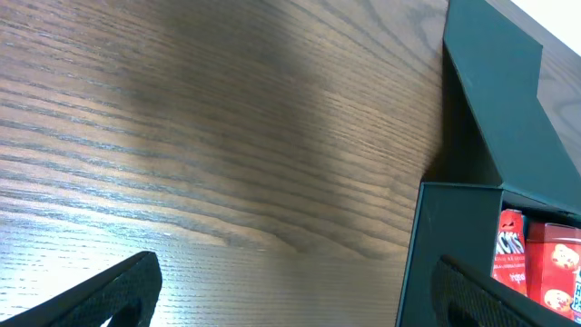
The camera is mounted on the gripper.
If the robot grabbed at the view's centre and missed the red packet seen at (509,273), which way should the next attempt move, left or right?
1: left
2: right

2

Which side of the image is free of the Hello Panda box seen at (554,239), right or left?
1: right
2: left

2

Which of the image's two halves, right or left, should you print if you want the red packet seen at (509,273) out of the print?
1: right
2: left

2

